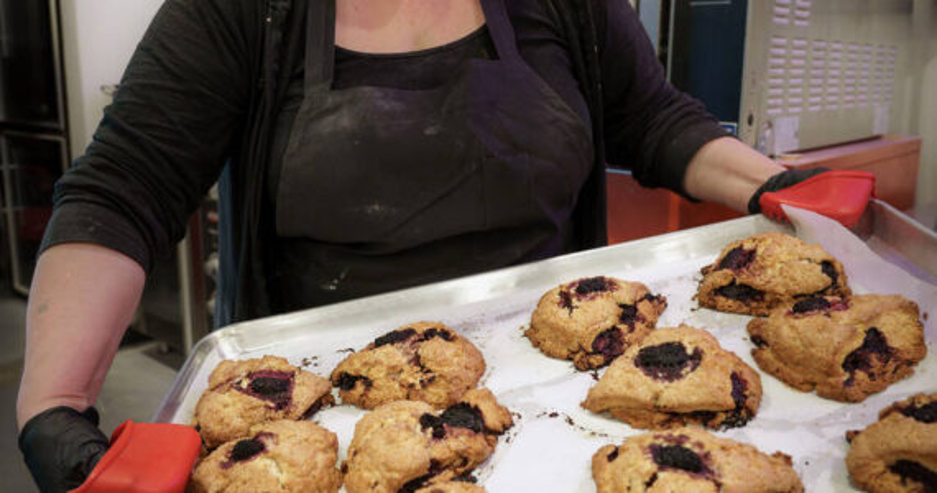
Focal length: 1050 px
Query: Give me a length estimate for the baked scone @ x=678, y=383. Tell me briefly.
Result: Best guess, 120 mm.
Query: How far is the baked scone @ x=678, y=383 from me, looking through this camera? Answer in a sentence.
Result: The camera is 740 mm from the baked scone @ x=678, y=383.
